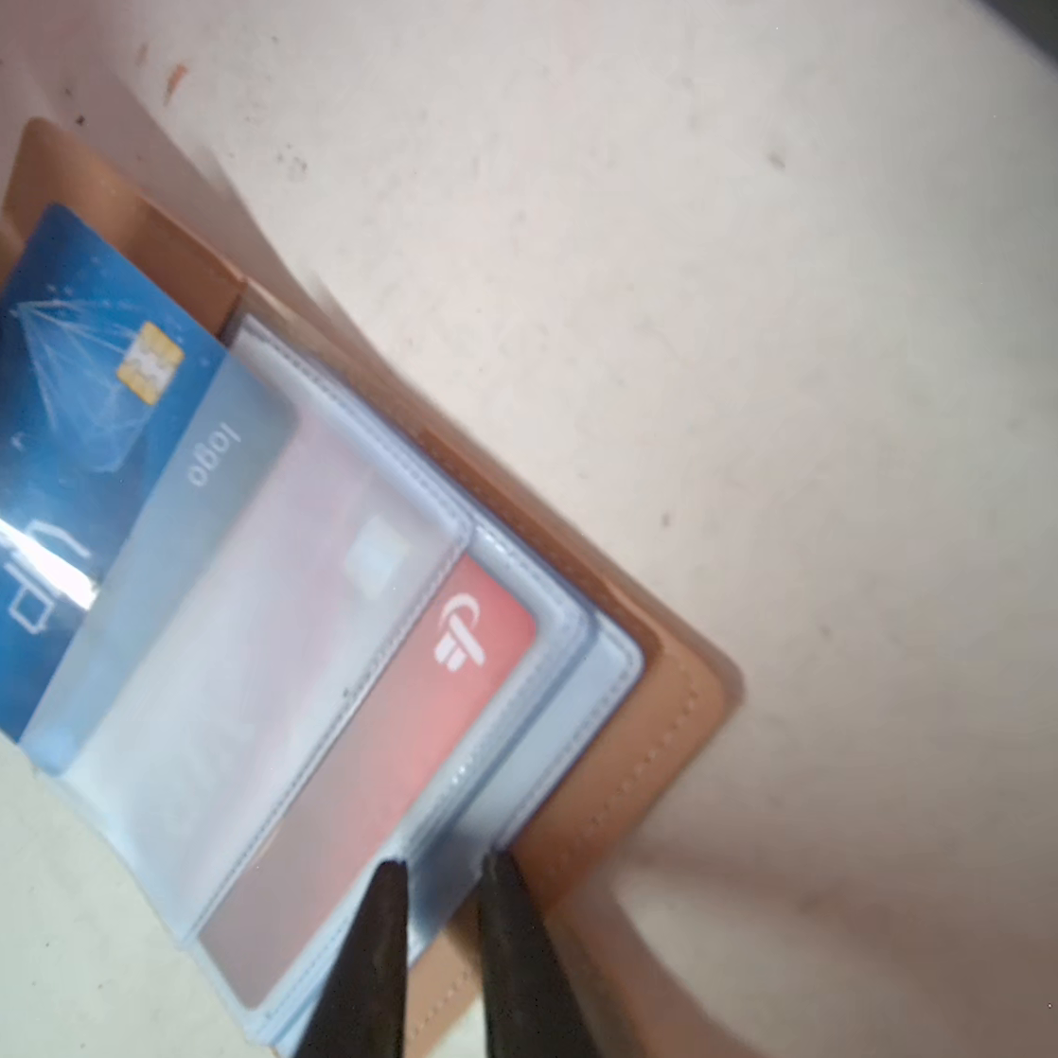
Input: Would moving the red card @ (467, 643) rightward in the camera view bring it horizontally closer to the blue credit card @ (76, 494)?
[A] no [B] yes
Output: A
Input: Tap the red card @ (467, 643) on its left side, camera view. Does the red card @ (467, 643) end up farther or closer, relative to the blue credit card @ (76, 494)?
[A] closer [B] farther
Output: B
